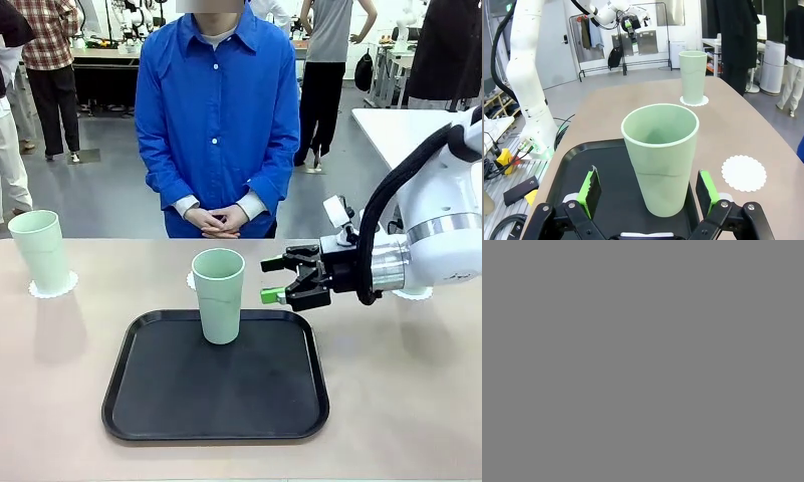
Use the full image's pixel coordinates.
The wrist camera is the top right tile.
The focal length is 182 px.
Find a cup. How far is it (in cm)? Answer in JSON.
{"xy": [660, 155], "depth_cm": 17.0}
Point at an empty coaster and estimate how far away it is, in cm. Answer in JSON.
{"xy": [743, 172], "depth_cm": 31.0}
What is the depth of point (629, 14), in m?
0.76
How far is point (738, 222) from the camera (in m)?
0.08
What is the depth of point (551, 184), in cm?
31.6
